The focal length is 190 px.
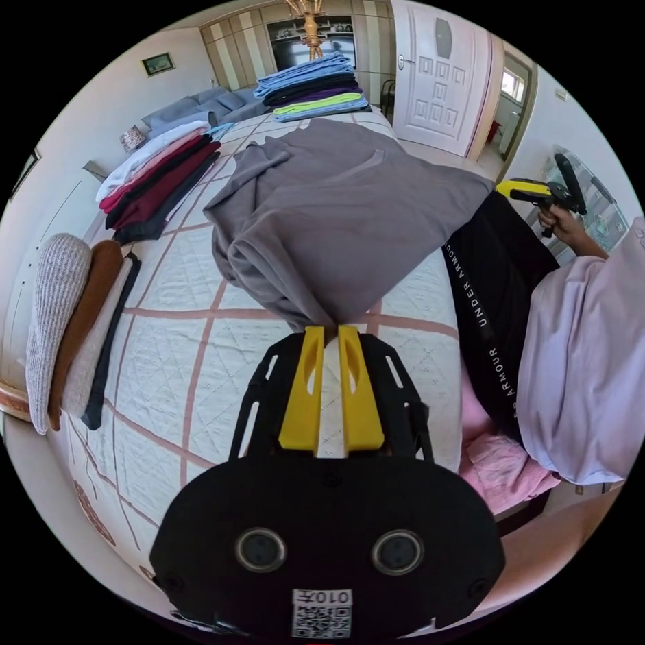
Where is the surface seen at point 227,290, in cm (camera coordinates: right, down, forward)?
(-12.6, -4.3, 23.4)

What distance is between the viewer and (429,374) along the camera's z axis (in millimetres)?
178

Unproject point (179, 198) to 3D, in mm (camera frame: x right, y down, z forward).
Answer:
(-349, -308, 336)

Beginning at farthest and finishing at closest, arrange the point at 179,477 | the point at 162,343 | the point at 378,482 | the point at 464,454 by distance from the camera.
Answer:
the point at 464,454, the point at 162,343, the point at 179,477, the point at 378,482

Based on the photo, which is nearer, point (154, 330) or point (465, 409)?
point (154, 330)

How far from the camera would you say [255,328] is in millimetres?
209

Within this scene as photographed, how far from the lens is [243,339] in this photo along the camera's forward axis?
0.678 ft

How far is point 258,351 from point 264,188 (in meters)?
0.296

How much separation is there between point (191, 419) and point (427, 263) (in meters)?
0.358

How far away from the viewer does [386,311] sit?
20.2 centimetres

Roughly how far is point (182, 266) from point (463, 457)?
66.8 centimetres

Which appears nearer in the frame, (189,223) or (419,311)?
(419,311)

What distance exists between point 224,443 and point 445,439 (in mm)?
242

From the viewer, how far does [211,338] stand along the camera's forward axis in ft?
0.703

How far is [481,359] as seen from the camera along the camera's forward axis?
0.267 meters

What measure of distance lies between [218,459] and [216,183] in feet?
1.819

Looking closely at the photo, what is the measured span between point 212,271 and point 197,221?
165 mm

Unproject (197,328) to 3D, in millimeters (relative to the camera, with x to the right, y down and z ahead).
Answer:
(-164, 7, 222)

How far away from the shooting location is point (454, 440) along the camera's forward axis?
16.2 cm

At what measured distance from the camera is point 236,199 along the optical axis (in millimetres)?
290

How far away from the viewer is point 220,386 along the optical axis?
0.630 ft

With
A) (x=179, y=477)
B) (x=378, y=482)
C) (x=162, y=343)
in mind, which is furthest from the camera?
(x=162, y=343)

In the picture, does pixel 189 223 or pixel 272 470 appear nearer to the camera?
pixel 272 470
